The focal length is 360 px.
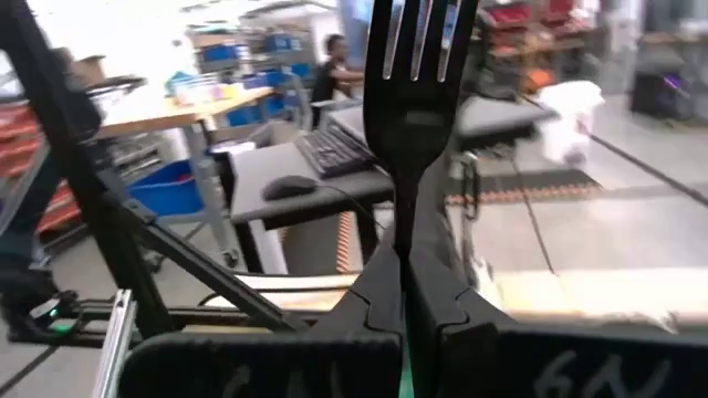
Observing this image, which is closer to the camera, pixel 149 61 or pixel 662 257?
pixel 662 257

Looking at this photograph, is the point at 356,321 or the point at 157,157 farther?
the point at 157,157

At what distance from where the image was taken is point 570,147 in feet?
9.956

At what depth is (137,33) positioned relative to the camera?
352.0cm

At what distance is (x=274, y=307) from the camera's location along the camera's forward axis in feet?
1.405

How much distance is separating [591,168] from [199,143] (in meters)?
2.904

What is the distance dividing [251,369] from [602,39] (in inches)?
220.21

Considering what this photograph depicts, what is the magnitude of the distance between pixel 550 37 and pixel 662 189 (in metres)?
2.889

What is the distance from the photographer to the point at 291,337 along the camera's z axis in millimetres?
36

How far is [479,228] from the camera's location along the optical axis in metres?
2.298

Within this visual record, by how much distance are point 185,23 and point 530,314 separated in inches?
179.22

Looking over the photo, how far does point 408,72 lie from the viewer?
0.101 meters

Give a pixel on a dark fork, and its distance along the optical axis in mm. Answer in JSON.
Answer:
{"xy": [412, 123], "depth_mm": 103}

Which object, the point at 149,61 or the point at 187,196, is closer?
the point at 187,196

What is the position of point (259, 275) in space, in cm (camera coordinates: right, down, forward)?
(-16.7, 12.7, 60.5)

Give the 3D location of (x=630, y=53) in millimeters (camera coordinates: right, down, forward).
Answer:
(3197, -1733, 4142)

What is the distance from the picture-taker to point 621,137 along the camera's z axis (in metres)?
3.429

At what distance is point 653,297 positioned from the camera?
1.436 feet
